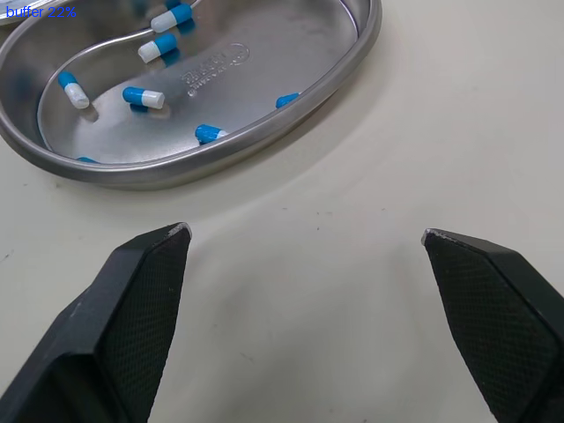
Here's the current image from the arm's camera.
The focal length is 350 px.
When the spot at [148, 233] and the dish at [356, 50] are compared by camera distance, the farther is the dish at [356, 50].
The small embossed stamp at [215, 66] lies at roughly 6.8 inches from the camera.
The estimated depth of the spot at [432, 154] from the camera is 5.8 inches.
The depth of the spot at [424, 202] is 5.4 inches.
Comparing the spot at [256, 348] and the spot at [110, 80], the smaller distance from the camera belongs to the spot at [256, 348].
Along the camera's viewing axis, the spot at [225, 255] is 5.0 inches out.
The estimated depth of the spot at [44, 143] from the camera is 5.8 inches.
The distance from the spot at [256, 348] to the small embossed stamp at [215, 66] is 5.4 inches.
